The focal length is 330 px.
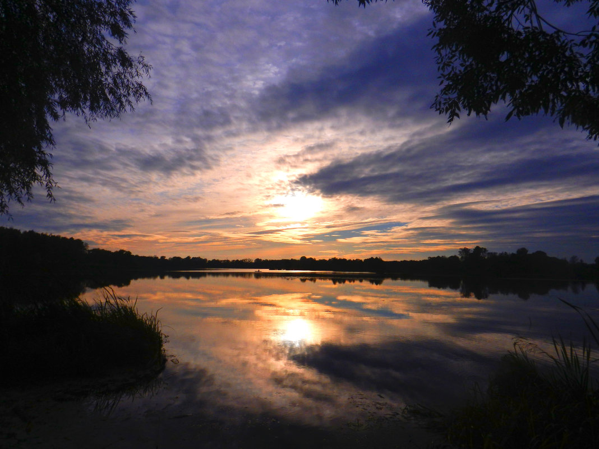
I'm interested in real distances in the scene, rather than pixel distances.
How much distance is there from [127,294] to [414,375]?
20.2 meters

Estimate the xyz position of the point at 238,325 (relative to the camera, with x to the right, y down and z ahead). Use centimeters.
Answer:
(-227, 374, 1235)

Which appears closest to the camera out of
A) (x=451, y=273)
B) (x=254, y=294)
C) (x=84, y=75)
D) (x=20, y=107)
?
(x=20, y=107)

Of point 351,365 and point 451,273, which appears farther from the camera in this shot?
point 451,273

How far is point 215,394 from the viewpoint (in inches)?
234

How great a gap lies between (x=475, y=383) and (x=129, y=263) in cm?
8231

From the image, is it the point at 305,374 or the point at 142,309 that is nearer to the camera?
the point at 305,374

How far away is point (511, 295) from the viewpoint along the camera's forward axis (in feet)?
81.8

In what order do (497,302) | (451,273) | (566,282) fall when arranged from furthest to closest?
(451,273), (566,282), (497,302)

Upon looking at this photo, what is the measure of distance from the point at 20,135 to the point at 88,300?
12.9 metres

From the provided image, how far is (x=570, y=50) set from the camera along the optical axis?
5.71m

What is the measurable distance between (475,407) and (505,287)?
113 ft

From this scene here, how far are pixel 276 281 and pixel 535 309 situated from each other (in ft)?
87.0

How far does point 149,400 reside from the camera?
5.58 meters

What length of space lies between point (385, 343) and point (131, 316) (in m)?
7.11

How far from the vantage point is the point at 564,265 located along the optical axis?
167 ft

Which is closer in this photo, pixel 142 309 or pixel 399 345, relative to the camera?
pixel 399 345

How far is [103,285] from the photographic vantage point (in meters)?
8.87

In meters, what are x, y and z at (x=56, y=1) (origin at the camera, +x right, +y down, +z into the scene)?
(-4.64, -4.26, 6.41)

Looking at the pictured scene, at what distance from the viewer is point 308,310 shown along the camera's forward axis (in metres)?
16.2

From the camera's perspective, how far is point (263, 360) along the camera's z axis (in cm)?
815

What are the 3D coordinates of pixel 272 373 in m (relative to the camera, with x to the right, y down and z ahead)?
(-0.58, 3.21, 7.23)

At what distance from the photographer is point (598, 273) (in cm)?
4397
